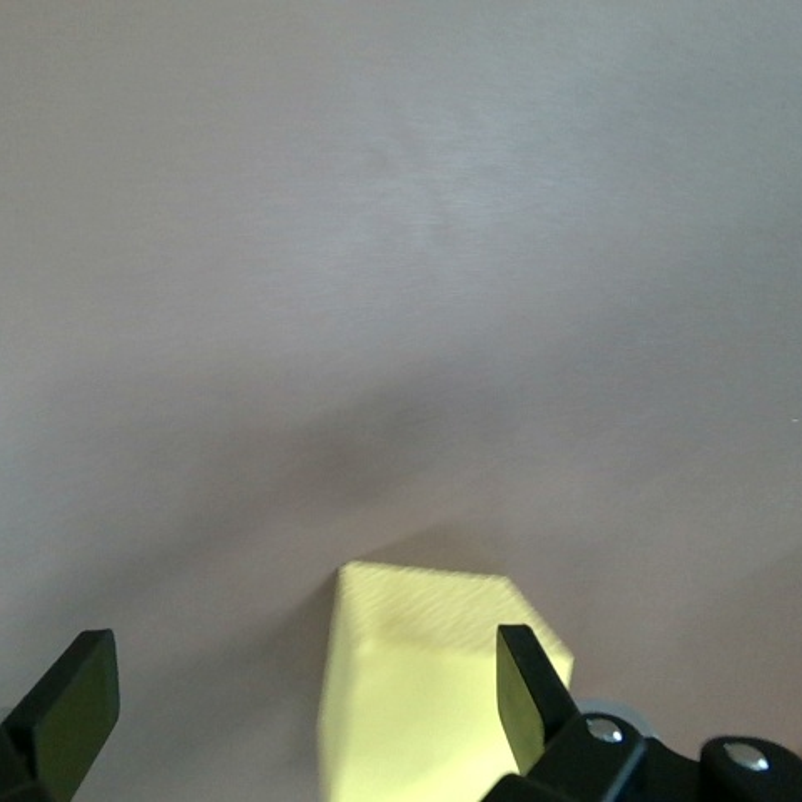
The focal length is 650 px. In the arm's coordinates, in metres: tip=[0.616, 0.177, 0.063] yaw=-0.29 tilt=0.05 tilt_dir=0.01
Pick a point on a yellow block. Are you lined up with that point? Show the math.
Yellow block: pixel (410, 727)
Going straight down, the gripper lands at: (309, 553)
Offset right in the picture ~ 0.028 m
Offset up in the picture ~ -0.031 m
Picture right, in the arm's axes = (cos(yaw), sin(yaw)) = (cos(-0.29), sin(-0.29)) = (0.958, -0.286)
Picture up, in the arm's axes = (-sin(yaw), cos(yaw)) = (0.286, 0.958)
Move = offset right * picture right + offset up * picture up = 0.028 * (0.958, -0.286) + (-0.031) * (0.286, 0.958) = (0.018, -0.038) m
Target = tip + move = (0.616, 0.177) + (0.018, -0.038) = (0.634, 0.139) m
Distance to move = sqrt(0.018**2 + (-0.038)**2) = 0.042 m
Lined up (within 0.02 m)? 0.042 >= 0.02, so no
